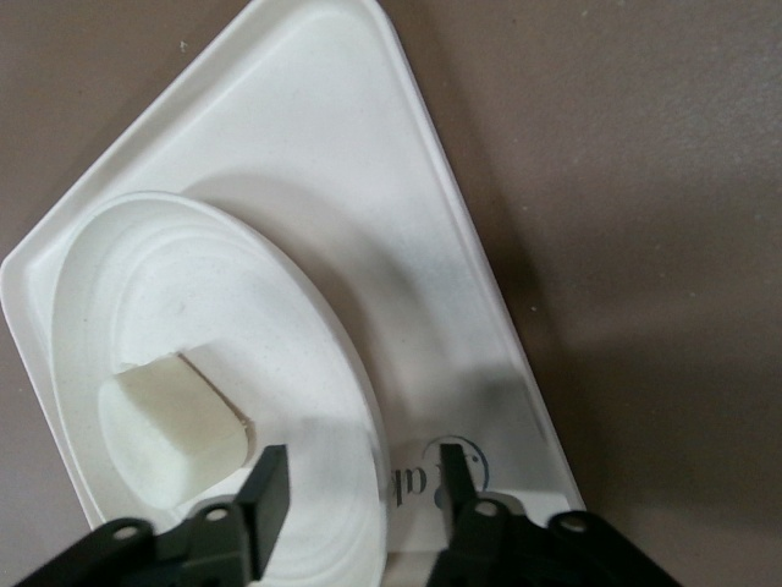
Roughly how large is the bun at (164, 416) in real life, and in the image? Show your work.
Physical size ≈ 6.0 cm
Endpoints: (133, 367), (208, 486)
Size in pixels = √((208 − 133)² + (486 − 367)²) = 141 px
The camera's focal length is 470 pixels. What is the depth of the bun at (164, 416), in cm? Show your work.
Distance from the camera = focal length × physical size ÷ size in pixels = 470 × 6.0 ÷ 141 = 20.0 cm
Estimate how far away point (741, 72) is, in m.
0.11
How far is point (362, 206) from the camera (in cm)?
16.0
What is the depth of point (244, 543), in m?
0.11
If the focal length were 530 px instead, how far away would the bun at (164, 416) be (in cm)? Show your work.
Distance from the camera = focal length × physical size ÷ size in pixels = 530 × 6.0 ÷ 141 = 22.6 cm
